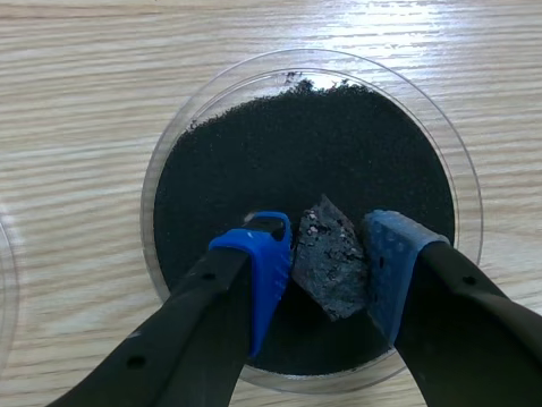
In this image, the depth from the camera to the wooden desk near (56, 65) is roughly 0.129 m.
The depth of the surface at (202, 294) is 0.096 m.
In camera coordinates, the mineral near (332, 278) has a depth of 0.138 m.
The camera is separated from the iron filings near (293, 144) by 0.132 m.
